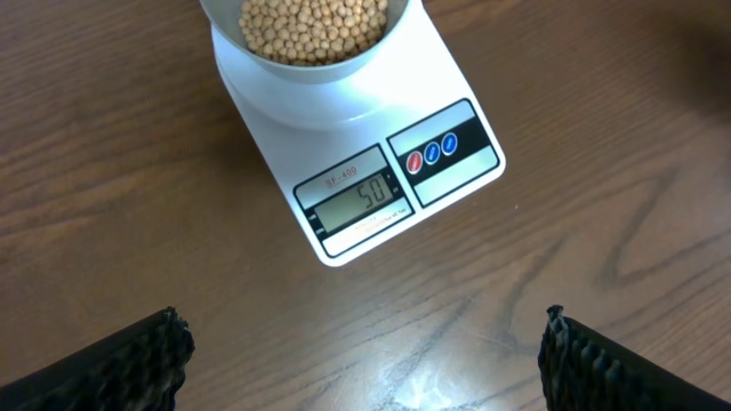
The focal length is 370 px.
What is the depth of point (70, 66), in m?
0.266
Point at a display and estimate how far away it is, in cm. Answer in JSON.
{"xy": [361, 199], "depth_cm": 25.4}
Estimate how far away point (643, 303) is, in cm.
28.1
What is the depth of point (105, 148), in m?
0.261
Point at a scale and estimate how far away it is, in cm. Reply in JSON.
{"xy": [377, 142], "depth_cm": 25.6}
